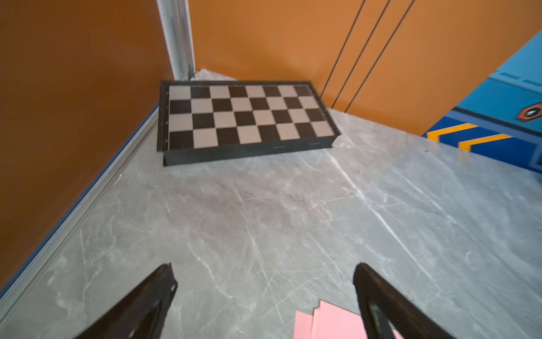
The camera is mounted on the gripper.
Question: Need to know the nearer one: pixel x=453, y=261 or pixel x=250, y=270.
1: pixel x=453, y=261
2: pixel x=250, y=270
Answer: 2

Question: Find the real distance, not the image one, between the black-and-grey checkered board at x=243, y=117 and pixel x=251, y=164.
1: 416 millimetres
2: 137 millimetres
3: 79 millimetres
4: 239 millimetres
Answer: 3

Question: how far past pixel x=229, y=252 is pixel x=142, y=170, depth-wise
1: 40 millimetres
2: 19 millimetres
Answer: 1

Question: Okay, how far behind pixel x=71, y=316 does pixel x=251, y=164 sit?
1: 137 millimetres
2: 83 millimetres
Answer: 1

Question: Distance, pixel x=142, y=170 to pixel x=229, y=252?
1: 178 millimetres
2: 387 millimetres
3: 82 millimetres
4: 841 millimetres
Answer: 1

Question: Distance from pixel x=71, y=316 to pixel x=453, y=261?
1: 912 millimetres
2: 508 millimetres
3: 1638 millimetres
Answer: 2

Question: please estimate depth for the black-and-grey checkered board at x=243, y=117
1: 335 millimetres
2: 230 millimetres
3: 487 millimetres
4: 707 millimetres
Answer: 1

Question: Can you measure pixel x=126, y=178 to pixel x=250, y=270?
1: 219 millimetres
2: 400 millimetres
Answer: 1

